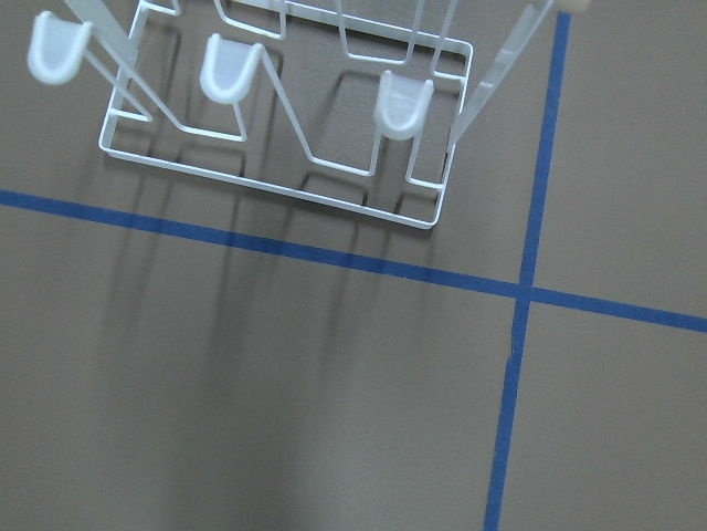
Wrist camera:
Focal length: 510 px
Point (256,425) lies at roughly 13 inches from the camera.
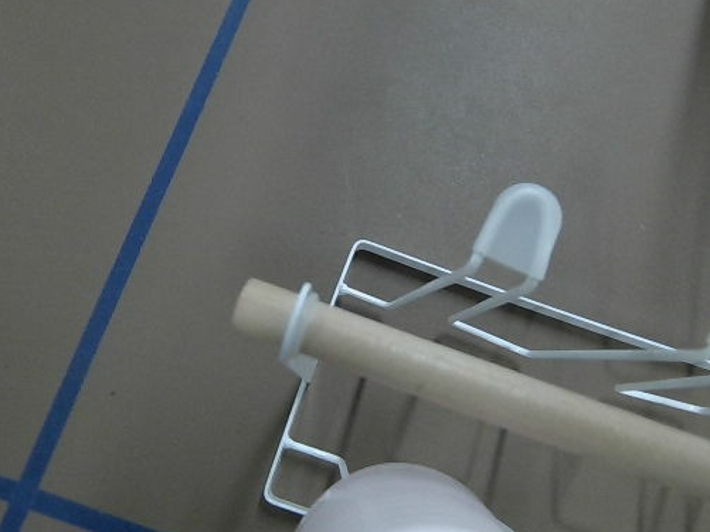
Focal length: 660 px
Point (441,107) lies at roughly 14 inches from the camera.
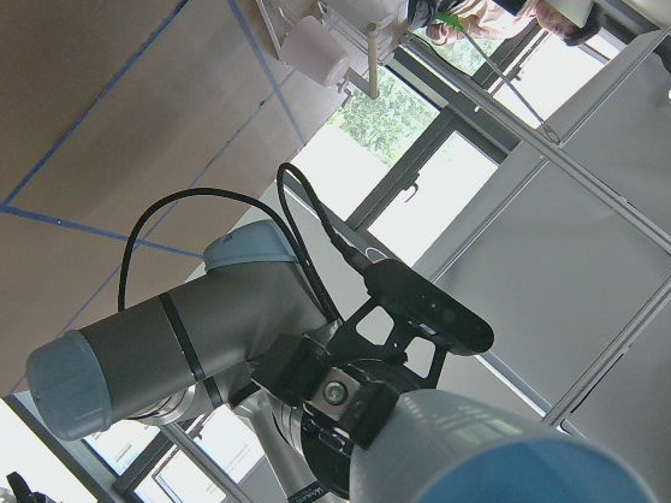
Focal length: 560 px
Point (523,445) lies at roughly 7 inches from the camera.
